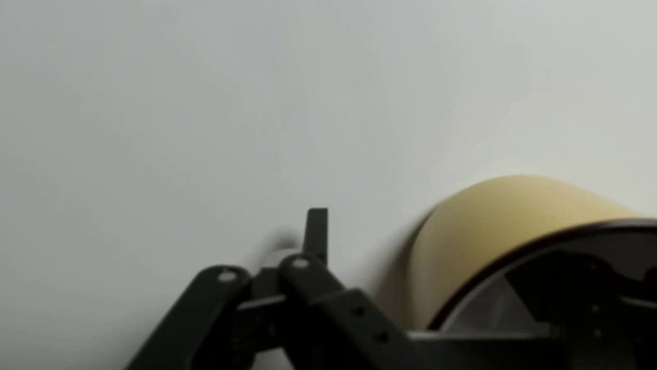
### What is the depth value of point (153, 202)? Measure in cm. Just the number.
19.2

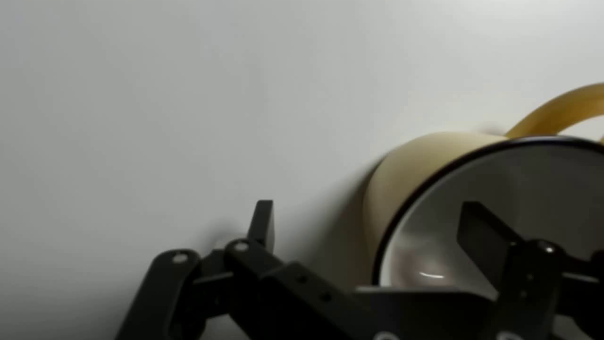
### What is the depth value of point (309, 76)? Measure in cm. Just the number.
18.5

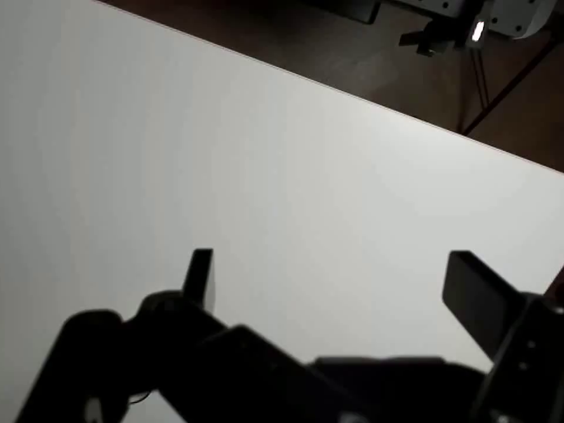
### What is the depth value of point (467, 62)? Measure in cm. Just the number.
139.8

